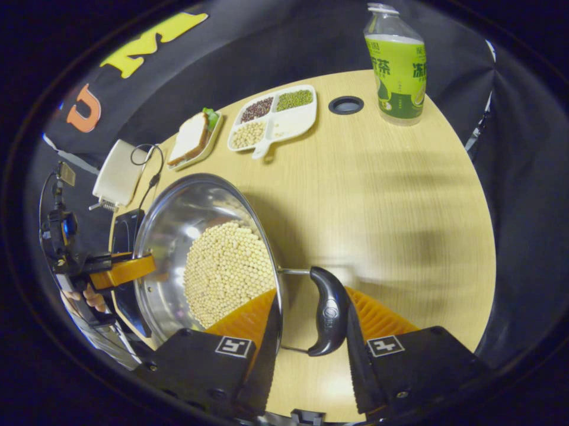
Q: whats closer to the camera the surface at (196, 141) or the pot at (184, 207)
Answer in a sentence.
A: For the surface at (196, 141) versus the pot at (184, 207), closer to the camera is the pot at (184, 207).
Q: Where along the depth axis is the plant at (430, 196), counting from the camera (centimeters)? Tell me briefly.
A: There isn't a plant in this view.
